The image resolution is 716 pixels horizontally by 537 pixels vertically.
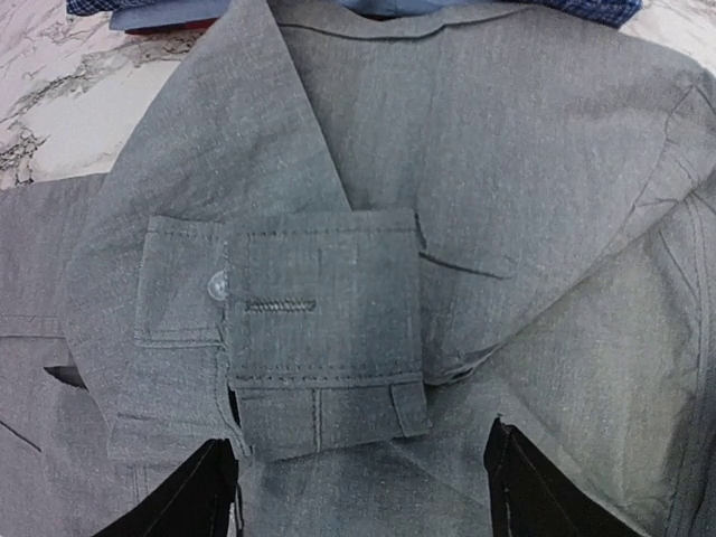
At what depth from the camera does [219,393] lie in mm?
125

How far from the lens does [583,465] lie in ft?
0.435

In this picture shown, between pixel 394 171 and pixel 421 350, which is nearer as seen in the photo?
pixel 421 350

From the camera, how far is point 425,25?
0.506ft

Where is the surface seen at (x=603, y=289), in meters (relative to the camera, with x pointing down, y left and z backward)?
(0.011, -0.112, -0.145)

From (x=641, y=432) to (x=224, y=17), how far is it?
0.868 ft

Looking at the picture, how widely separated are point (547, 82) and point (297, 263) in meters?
0.135

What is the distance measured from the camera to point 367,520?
133 millimetres

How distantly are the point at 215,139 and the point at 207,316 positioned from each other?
71mm

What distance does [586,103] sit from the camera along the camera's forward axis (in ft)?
0.459

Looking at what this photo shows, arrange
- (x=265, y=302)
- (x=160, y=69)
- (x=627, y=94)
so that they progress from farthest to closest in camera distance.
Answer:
(x=160, y=69)
(x=627, y=94)
(x=265, y=302)

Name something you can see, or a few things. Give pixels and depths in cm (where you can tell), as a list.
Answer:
- squared cuff (326, 324): 11.7 cm
- sewn buttonhole (281, 305): 11.6 cm
- pale round button (215, 286)

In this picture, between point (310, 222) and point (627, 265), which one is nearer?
point (310, 222)

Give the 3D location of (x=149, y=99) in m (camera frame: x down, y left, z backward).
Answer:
(-0.099, 0.119, -0.194)

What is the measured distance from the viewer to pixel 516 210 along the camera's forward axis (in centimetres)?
13.9

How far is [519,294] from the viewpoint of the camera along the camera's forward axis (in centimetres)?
13.3

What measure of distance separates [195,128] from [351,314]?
3.96 inches

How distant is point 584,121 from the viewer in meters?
0.140
